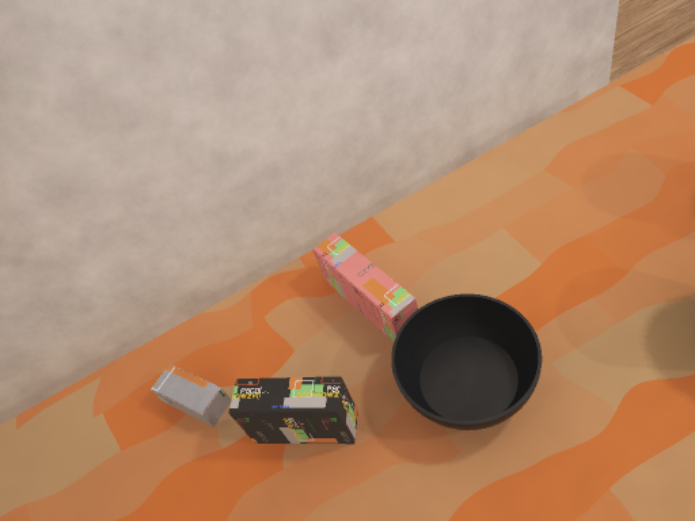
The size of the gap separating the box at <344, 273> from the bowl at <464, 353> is 0.7 centimetres.
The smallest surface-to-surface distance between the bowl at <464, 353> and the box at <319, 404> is 3.5 centimetres.
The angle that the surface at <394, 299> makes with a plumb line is 90°.
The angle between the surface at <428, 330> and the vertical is 24°.
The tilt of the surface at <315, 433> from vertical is 0°.
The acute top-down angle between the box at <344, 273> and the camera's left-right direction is 52°.
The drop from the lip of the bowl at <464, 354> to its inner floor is 3.5 centimetres.
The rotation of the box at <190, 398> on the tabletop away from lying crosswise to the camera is 29°.
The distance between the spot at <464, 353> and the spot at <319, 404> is 12.4 centimetres.
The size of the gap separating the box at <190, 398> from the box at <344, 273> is 12.8 centimetres.
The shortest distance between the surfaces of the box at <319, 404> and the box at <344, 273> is 6.1 centimetres.
